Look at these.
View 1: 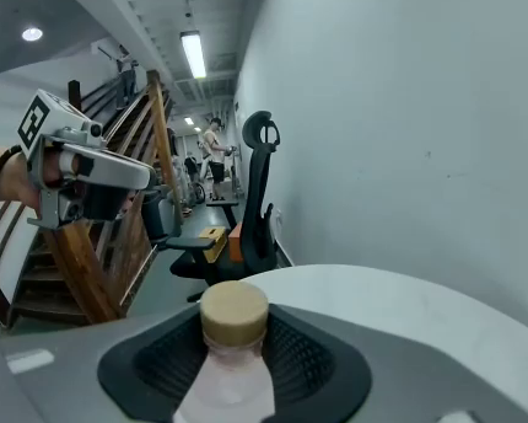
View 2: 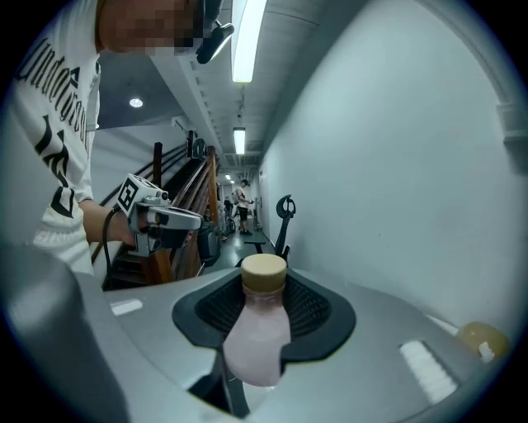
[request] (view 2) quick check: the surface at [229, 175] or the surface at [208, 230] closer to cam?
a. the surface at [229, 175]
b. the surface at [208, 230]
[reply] b
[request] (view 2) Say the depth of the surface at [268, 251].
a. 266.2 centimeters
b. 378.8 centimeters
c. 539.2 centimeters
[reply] a
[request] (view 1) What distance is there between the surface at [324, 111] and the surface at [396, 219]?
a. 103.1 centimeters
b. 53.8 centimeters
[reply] b
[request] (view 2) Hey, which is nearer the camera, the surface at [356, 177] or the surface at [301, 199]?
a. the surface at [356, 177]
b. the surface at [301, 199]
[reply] a
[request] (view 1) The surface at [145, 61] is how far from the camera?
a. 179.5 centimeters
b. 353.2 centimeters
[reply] a
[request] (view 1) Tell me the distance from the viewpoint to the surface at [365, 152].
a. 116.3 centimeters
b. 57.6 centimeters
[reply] b
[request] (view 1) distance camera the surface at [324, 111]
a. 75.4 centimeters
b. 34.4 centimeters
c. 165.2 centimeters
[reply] a
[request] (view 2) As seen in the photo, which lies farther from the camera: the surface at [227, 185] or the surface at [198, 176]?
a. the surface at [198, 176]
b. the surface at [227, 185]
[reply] b
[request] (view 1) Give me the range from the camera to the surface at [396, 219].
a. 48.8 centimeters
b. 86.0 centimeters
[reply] a
